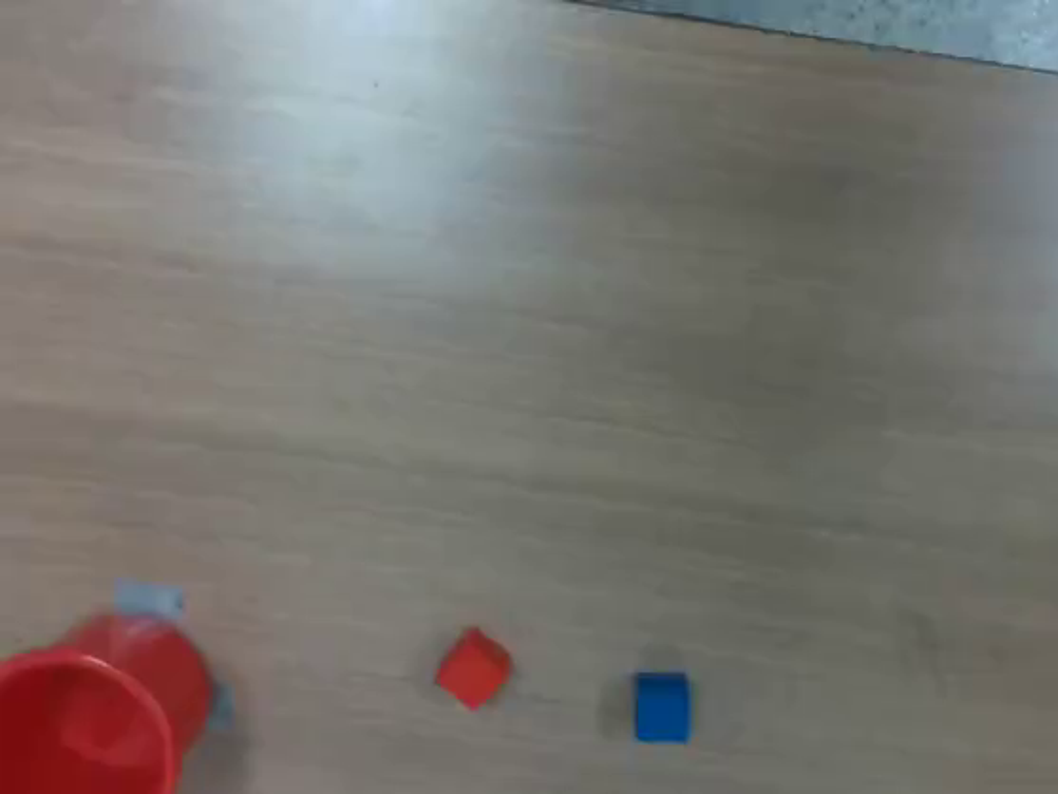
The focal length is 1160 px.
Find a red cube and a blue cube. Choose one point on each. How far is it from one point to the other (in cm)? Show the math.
Red cube: at (475, 669), depth ≈ 55.1 cm
Blue cube: at (660, 692), depth ≈ 55.7 cm
Offset across the image ≈ 8.9 cm
Depth offset = 55.7 - 55.1 = 0.6 cm
Distance = sqrt(offset across the image^2 + depth offset^2) = sqrt(8.9^2 + 0.6^2) = 8.9 cm
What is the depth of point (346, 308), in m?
0.539
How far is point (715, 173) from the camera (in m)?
0.528
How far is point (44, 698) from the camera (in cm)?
56.0
